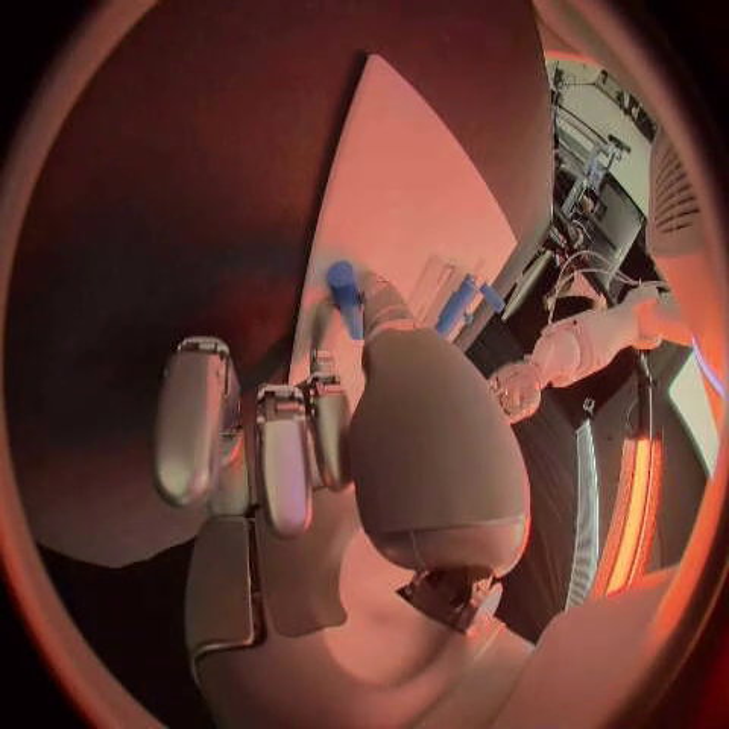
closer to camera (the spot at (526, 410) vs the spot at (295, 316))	the spot at (295, 316)
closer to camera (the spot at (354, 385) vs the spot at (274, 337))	the spot at (274, 337)
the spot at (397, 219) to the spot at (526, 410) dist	384 millimeters
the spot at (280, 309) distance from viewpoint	101 millimeters
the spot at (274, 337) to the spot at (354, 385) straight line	116 millimeters
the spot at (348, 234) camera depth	94 millimeters
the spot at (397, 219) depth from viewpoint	105 millimeters
